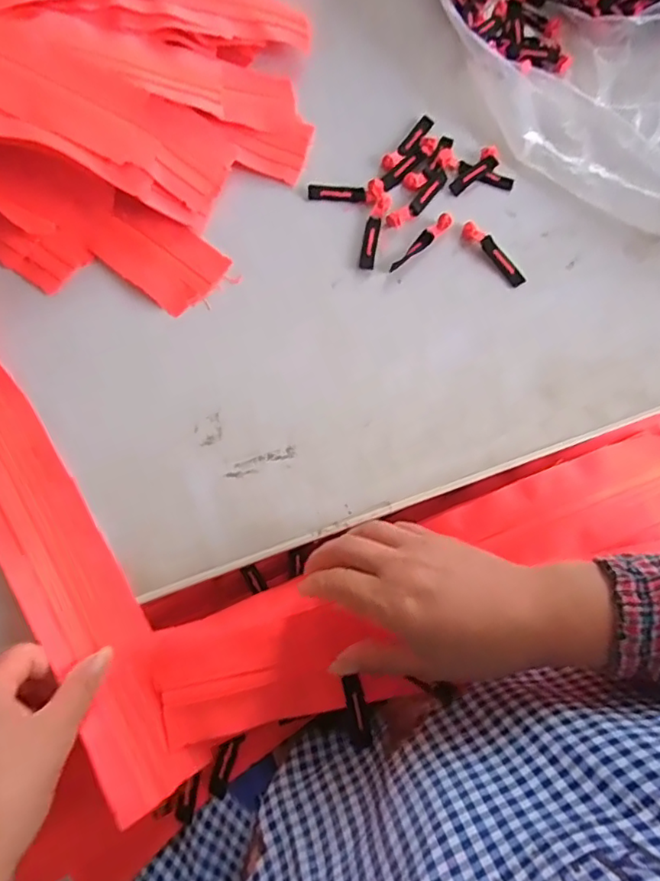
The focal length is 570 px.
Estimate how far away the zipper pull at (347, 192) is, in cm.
45.5
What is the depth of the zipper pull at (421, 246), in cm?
44.5
